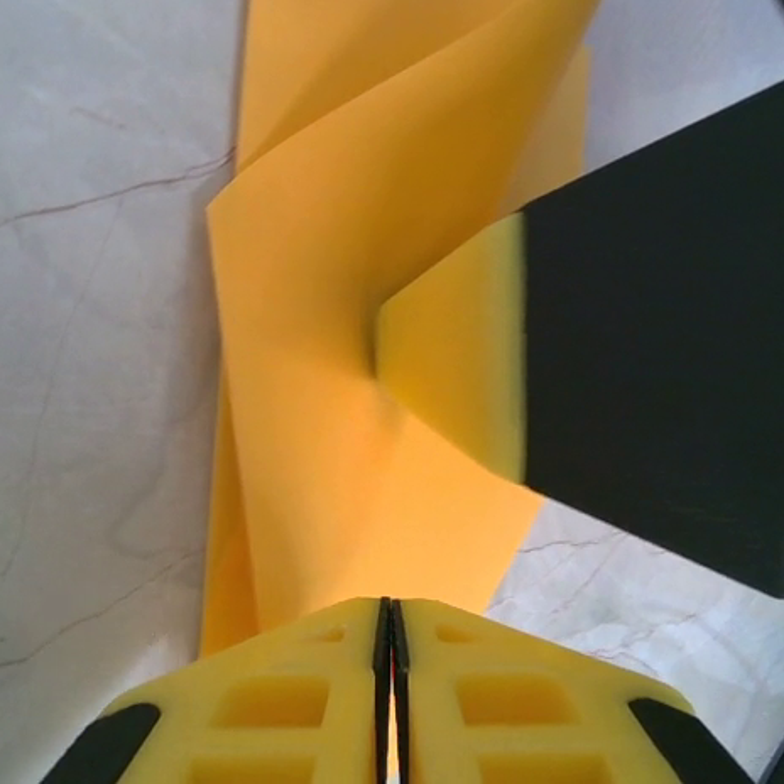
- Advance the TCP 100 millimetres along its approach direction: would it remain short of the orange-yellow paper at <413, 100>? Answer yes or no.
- no
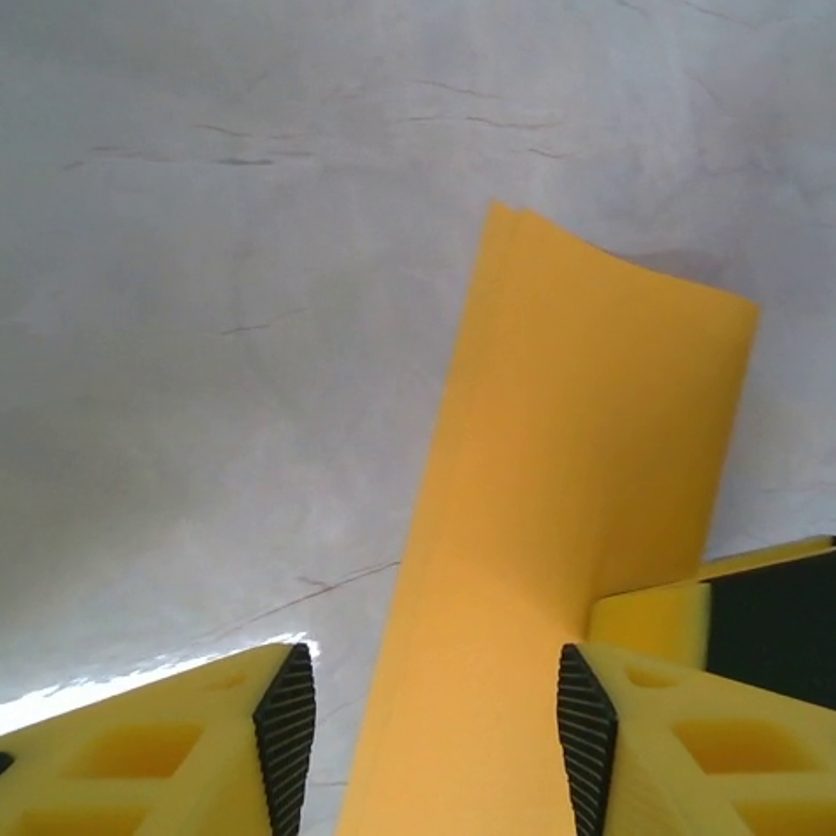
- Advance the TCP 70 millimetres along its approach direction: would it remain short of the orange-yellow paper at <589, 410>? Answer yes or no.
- yes
